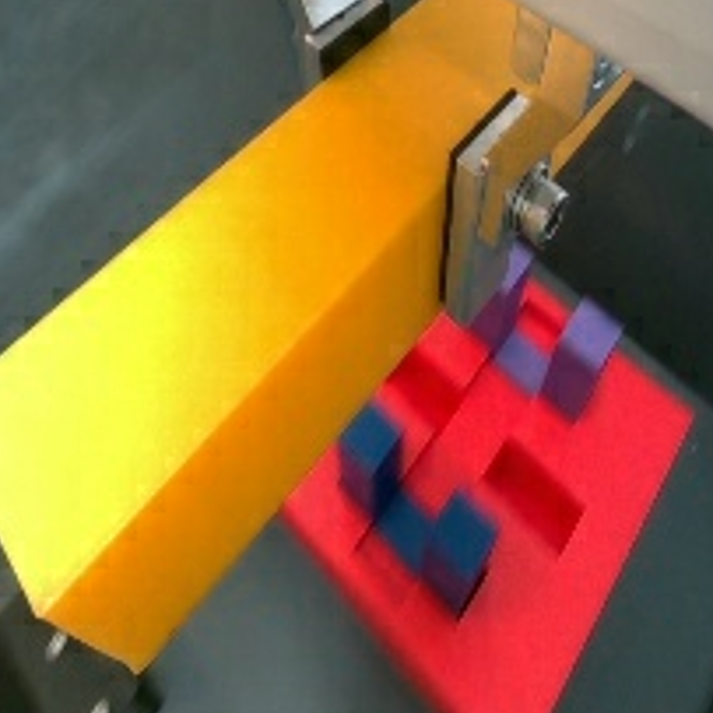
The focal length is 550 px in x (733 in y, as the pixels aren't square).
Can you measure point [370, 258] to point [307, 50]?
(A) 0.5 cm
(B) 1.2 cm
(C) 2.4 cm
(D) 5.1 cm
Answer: (D)
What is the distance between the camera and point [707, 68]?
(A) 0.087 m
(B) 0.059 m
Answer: (B)
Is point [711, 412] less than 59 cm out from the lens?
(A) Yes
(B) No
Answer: (A)
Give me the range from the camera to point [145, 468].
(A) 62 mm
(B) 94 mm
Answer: (B)
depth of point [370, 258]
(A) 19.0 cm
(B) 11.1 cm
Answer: (B)
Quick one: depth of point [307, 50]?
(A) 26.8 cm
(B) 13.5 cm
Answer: (B)
